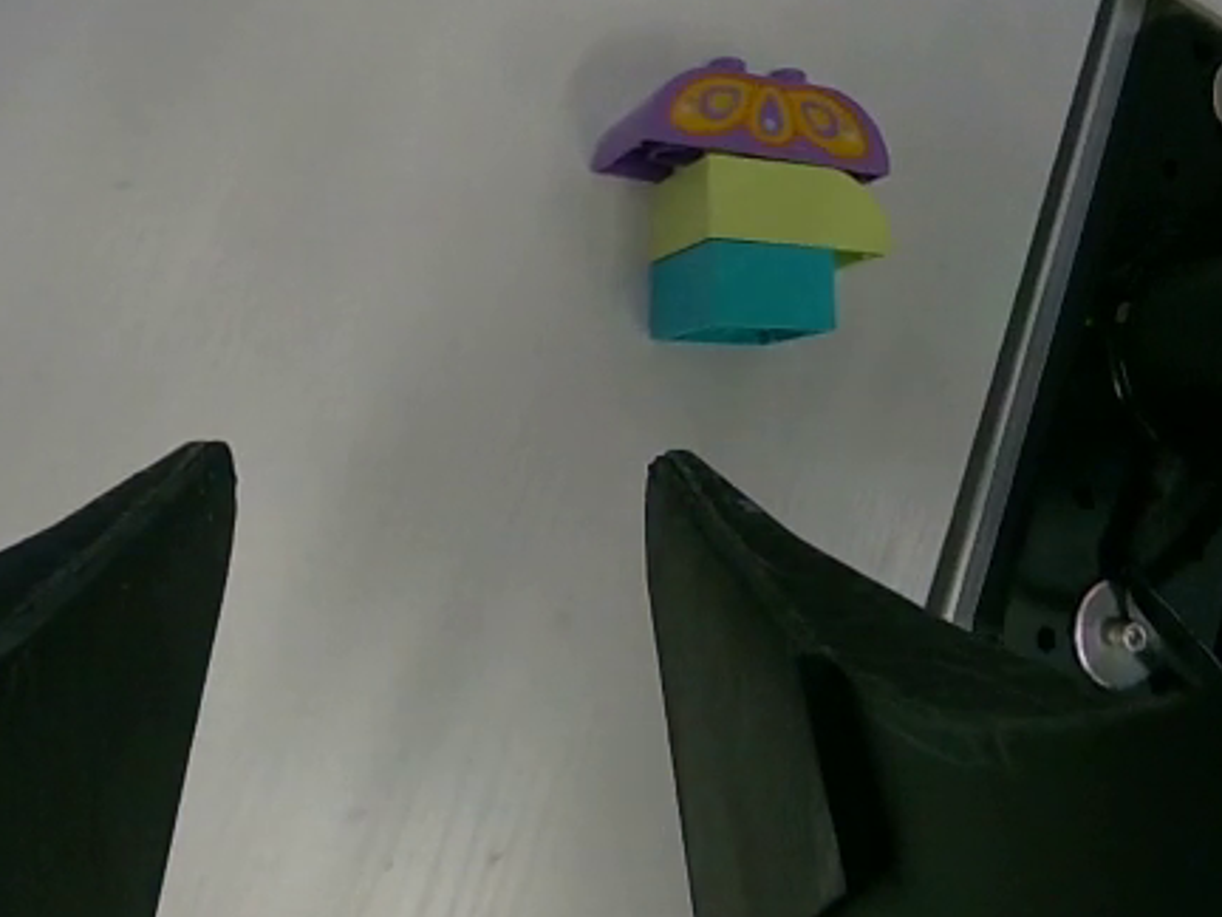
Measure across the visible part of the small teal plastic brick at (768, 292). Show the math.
True size ≈ 4.2 cm
Edge pixels: (652, 292), (833, 292)
Size in pixels = 833 − 652 = 181 px
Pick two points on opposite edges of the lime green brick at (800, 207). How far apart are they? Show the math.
True size ≈ 5.3 cm
Edge pixels: (655, 206), (884, 209)
Size in pixels = √((884 − 655)² + (209 − 206)²) = 229 px
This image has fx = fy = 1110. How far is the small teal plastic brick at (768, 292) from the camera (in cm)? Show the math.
Depth = focal length × true size ÷ size in pixels = 1110 × 4.2 ÷ 181 = 25.8 cm
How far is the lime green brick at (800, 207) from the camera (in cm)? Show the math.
Depth = focal length × true size ÷ size in pixels = 1110 × 5.3 ÷ 229 = 25.7 cm
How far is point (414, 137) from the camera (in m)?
0.26
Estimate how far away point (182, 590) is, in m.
0.13
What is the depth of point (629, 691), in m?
0.26
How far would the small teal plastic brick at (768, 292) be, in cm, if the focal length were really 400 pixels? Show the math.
Depth = focal length × true size ÷ size in pixels = 400 × 4.2 ÷ 181 = 9.3 cm
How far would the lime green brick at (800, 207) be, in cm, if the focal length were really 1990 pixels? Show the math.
Depth = focal length × true size ÷ size in pixels = 1990 × 5.3 ÷ 229 = 46.1 cm
